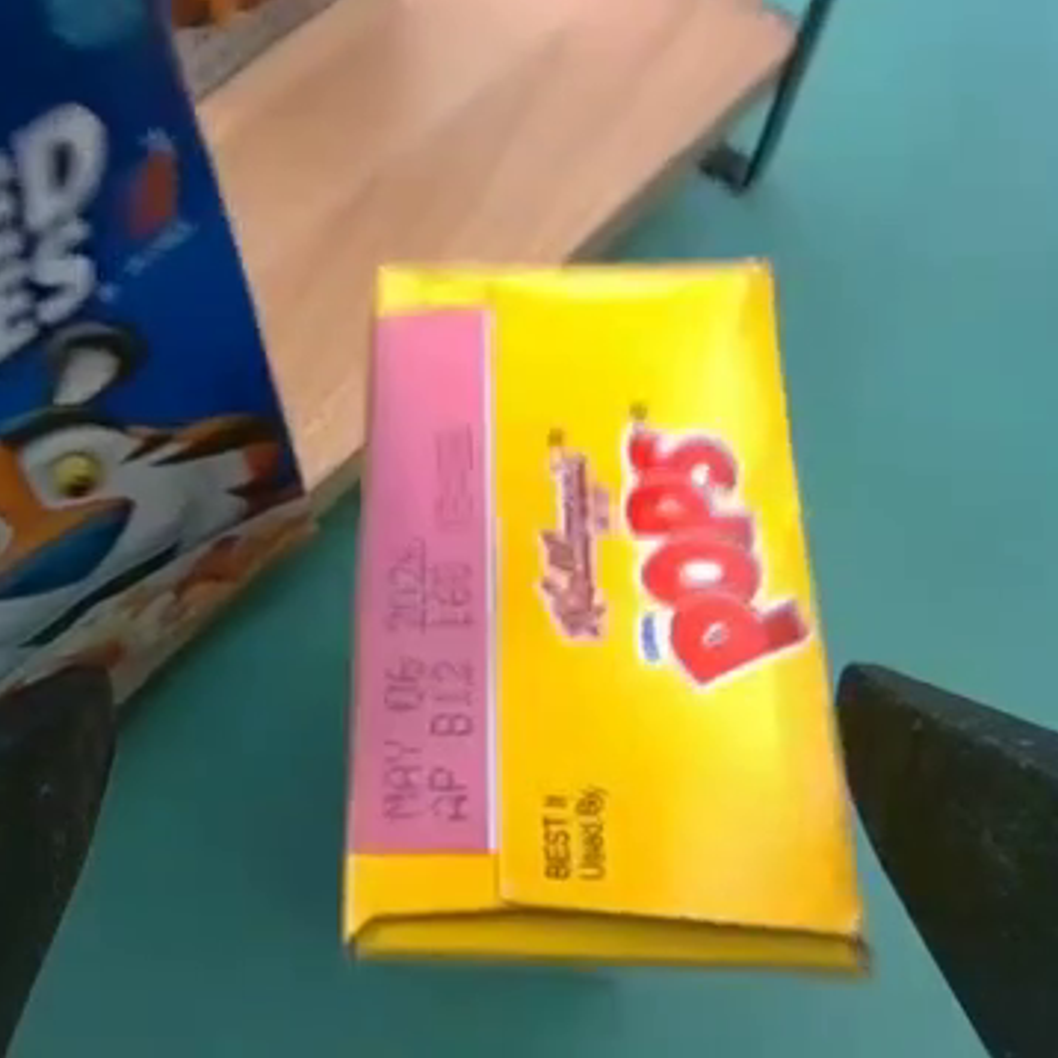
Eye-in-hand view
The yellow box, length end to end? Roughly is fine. 67 millimeters.
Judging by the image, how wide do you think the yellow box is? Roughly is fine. 41 millimeters.
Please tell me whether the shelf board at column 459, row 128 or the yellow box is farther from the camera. The shelf board.
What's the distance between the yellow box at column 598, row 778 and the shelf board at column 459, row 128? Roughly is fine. 178 millimeters.
